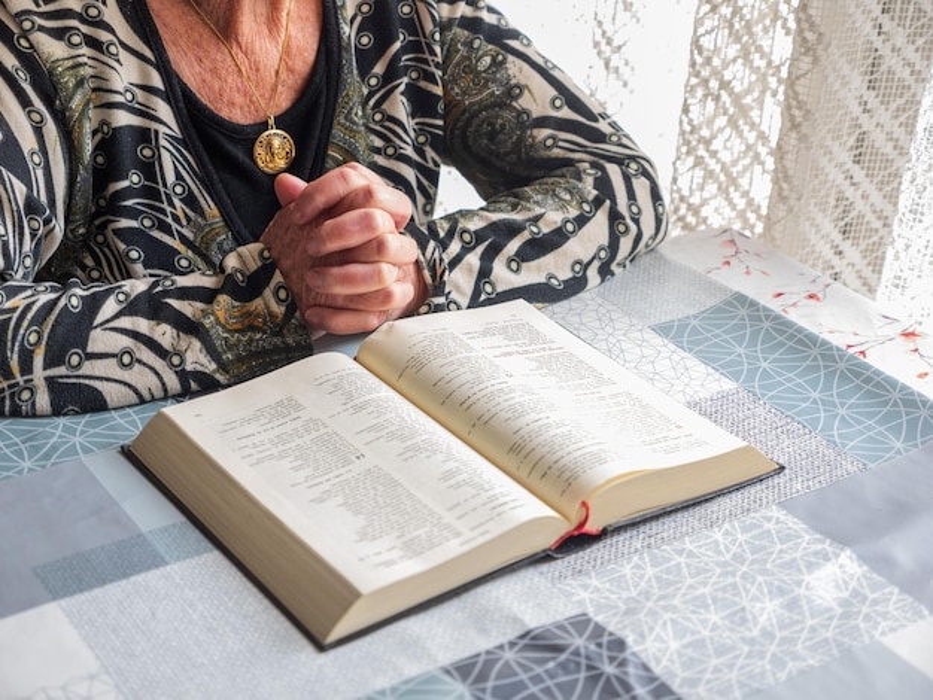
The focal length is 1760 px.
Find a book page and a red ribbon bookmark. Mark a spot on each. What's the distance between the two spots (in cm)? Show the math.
Book page: at (358, 469), depth: about 100.2 cm
Red ribbon bookmark: at (579, 527), depth: about 98.5 cm
Gap across the image: about 12.8 cm
Depth gap = 100.2 - 98.5 = 1.7 cm
Total distance = sqrt(gap across the image^2 + depth gap^2) = sqrt(12.8^2 + 1.7^2) = 12.9 cm
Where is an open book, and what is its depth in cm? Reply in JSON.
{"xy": [428, 462], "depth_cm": 100.4}
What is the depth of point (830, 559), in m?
0.989
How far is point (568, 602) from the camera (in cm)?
95.2
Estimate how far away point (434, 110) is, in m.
1.428
